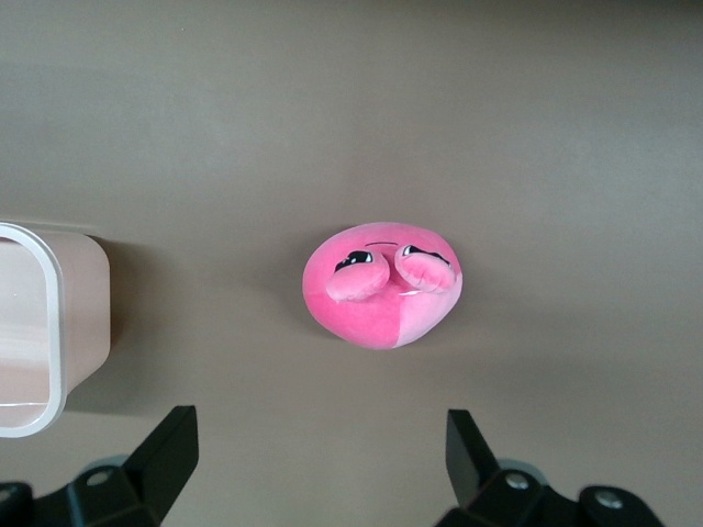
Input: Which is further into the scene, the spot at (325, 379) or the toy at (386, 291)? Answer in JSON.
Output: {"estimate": "spot at (325, 379)"}
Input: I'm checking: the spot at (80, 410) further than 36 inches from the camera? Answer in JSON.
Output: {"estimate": false}
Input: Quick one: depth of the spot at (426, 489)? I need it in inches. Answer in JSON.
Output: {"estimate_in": 24.4}
